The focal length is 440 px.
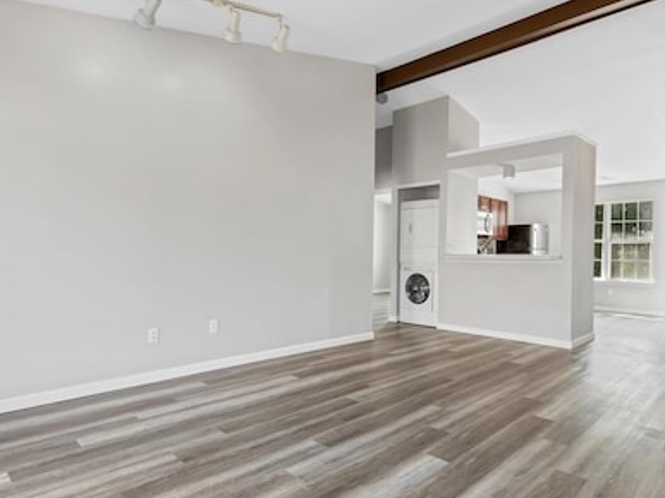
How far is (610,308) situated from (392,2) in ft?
26.4

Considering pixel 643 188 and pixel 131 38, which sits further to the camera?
pixel 643 188

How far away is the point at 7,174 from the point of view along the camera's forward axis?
325cm

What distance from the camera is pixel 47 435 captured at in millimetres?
2767

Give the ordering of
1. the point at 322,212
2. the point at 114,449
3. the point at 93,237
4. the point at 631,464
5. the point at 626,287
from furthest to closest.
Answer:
1. the point at 626,287
2. the point at 322,212
3. the point at 93,237
4. the point at 114,449
5. the point at 631,464

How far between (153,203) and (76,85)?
1.00m

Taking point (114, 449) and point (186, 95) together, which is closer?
point (114, 449)

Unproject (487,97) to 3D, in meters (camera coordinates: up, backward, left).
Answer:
(2.01, -5.69, -2.08)

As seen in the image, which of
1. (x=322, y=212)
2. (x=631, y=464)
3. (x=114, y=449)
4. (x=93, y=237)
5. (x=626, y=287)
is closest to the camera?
(x=631, y=464)

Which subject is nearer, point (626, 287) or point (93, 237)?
point (93, 237)

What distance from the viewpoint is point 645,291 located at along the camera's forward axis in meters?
8.21

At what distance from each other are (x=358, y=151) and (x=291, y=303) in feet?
6.29

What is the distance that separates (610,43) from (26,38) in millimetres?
4890

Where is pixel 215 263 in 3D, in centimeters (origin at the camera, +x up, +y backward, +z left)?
(-14, -410, 104)

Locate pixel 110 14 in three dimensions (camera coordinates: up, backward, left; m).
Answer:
(1.81, -3.60, 1.69)

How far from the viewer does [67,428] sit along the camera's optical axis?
285 centimetres

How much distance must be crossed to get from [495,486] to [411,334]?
3751 mm

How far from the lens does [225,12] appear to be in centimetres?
369

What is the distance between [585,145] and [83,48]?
514 centimetres

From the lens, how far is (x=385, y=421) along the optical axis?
9.01ft

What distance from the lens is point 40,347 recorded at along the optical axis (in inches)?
132

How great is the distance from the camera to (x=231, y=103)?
13.7ft

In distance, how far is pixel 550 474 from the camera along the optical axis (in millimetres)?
2019
